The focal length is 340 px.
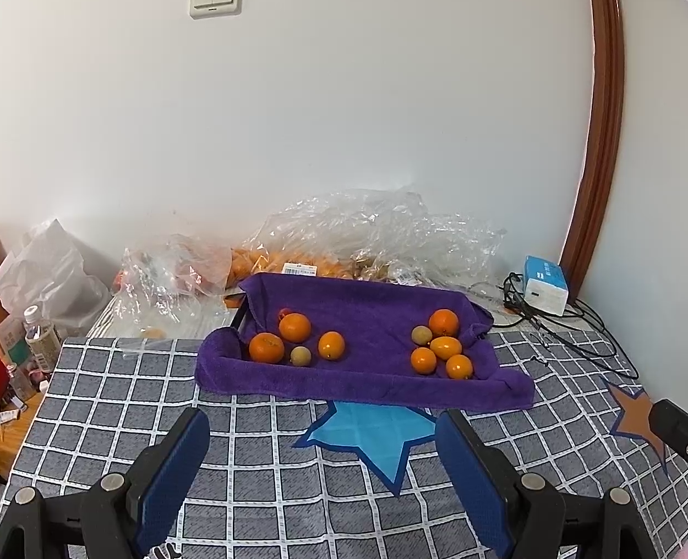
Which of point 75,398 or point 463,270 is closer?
point 75,398

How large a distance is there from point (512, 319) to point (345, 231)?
12.92 inches

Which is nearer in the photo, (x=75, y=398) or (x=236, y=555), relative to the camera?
(x=236, y=555)

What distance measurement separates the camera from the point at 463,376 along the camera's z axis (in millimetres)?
371

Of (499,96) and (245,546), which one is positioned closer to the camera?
(245,546)

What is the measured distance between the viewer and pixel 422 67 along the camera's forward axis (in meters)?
0.51

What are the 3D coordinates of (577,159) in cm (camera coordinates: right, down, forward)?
(53.0, -29.1, 60.4)

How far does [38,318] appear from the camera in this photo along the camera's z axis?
14.72 inches

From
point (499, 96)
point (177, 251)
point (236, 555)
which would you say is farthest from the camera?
point (499, 96)

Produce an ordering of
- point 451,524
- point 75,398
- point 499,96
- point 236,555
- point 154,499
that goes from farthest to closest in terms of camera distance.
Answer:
point 499,96 > point 75,398 > point 451,524 > point 236,555 > point 154,499

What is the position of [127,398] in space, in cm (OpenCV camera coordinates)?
(-24.1, 12.7, 30.3)

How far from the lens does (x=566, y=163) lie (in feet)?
2.00

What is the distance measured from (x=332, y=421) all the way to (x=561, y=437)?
0.897ft

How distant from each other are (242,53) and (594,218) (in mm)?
787

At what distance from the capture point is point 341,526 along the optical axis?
217mm

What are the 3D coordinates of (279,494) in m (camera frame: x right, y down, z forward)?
(-0.053, 0.180, 0.240)

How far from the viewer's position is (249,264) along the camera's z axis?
55.1 cm

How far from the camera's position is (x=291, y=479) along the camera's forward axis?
25.5 cm

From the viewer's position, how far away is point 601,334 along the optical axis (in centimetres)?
53.2

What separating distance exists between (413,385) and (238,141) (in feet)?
1.58

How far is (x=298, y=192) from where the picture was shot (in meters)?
0.60

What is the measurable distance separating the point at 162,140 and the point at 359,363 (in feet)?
1.68

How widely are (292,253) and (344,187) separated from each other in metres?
0.16
